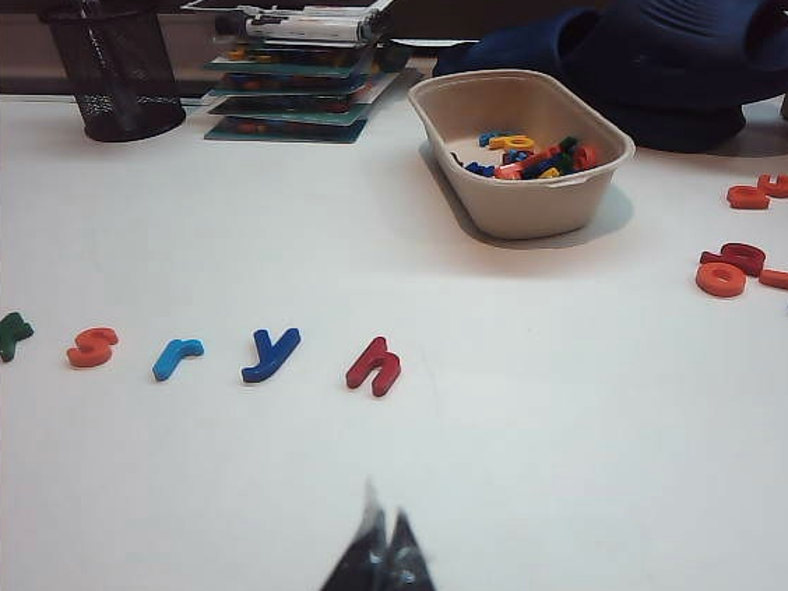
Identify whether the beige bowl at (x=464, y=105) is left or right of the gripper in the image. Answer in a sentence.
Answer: With respect to the fingers, the beige bowl is located on the right.
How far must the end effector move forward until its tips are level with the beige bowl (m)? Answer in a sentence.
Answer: Depth-wise, along the approach, the beige bowl lies in front of the fingers by 0.437 m.
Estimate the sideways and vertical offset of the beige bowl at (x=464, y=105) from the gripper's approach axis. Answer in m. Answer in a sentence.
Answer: Aligning the claw with the beige bowl at (x=464, y=105) in the gripper frame takes 0.014 m to the right and 0.061 m down.
